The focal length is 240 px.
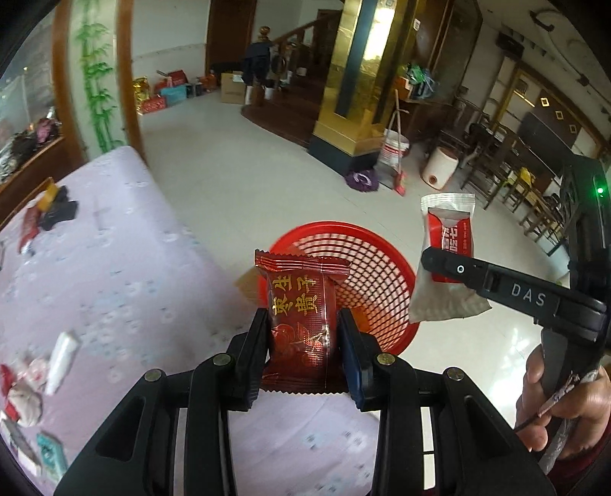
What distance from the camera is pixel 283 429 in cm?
18.2

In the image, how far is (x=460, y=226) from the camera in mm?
160

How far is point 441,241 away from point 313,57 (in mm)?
3353

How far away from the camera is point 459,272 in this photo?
0.130 meters

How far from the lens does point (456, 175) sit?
249.1 cm

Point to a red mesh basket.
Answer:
(366, 267)

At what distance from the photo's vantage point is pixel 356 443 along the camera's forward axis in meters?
0.176

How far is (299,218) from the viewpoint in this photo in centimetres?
149.6

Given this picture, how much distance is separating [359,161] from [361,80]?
0.711 m

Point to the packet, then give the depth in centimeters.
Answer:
[450,232], 16.2 centimeters

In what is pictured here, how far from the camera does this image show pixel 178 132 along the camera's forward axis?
2.104 meters

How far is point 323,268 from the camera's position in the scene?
0.384 feet

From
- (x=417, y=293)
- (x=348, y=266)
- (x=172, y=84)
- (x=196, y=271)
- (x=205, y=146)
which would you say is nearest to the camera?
(x=348, y=266)

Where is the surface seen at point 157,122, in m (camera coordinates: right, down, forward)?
(-1.930, -1.733, 2.296)

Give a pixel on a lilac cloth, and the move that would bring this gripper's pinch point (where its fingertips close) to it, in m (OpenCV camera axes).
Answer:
[126, 274], offset (-0.250, -0.005, 0.130)

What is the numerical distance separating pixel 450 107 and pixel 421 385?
4263 millimetres

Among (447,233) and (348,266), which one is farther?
(447,233)

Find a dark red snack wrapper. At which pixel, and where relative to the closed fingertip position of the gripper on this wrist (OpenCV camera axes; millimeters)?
(301, 305), offset (-1, -12, -27)

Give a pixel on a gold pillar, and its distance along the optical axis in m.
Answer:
(359, 95), 1.394 m

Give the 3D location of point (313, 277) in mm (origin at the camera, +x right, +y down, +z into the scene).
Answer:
(4, 11, 111)

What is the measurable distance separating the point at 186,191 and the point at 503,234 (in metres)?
3.127

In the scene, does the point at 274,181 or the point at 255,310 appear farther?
the point at 274,181
